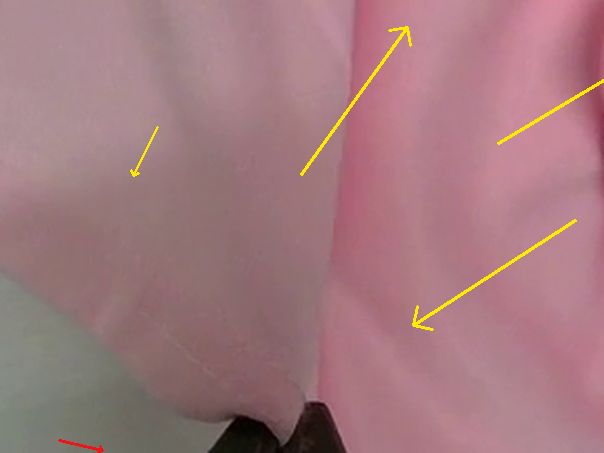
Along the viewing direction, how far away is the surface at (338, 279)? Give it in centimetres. 19.9
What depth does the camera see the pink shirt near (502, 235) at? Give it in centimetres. 20.4
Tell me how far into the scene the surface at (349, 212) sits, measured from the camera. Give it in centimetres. 19.6
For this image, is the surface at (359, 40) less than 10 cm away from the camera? no
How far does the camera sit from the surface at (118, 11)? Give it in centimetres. 17.9
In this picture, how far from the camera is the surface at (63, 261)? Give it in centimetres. 19.3
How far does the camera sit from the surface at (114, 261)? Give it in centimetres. 19.4
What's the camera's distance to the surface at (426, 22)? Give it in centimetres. 19.0
